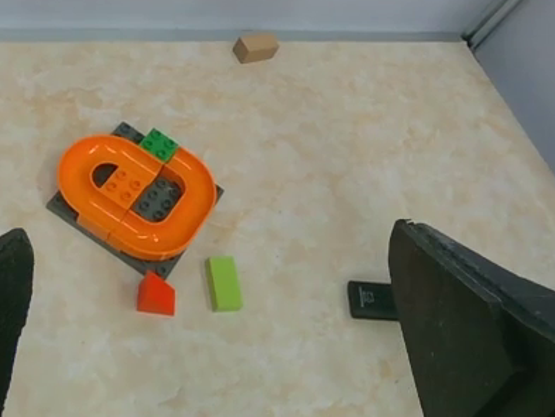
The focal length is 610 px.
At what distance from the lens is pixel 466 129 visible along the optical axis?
87.7 cm

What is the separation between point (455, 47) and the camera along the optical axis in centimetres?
97.8

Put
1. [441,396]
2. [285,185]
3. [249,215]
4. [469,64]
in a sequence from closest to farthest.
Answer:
[441,396] → [249,215] → [285,185] → [469,64]

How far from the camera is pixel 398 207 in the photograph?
0.740 metres

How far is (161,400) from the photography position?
0.507 meters

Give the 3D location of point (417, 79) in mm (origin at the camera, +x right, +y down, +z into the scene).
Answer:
(199, -186, 890)

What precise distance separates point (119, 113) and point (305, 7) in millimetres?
315

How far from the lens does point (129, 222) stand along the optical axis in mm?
542

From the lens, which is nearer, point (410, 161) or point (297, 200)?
point (297, 200)

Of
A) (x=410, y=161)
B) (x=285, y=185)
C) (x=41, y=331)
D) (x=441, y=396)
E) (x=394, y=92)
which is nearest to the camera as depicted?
(x=441, y=396)

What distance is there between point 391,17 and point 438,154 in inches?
9.13

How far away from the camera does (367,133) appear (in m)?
0.782

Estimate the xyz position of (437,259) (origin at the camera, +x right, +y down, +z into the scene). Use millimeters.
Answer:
(32, 10, 129)

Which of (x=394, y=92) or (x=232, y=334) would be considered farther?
(x=394, y=92)

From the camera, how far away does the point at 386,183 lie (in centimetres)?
75.2

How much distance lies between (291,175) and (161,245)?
199 mm

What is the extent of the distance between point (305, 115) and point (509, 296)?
2.167ft

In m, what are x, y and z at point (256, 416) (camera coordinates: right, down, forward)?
(-0.020, 0.176, 0.536)

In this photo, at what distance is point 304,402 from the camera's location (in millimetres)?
563

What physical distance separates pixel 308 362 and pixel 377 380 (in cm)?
7.4

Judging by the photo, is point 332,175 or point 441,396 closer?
point 441,396

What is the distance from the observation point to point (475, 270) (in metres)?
0.119

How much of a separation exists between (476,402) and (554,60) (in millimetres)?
959
